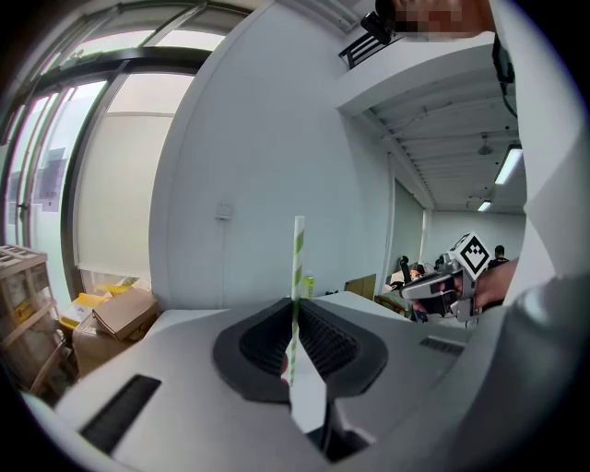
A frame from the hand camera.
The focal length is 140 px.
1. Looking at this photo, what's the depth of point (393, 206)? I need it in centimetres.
174.0 centimetres
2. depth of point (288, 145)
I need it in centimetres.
83.2 centimetres
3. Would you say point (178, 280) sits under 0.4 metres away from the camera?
No
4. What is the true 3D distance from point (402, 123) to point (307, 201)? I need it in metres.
1.736 metres
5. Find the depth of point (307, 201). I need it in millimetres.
944 millimetres
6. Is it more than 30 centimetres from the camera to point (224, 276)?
Yes
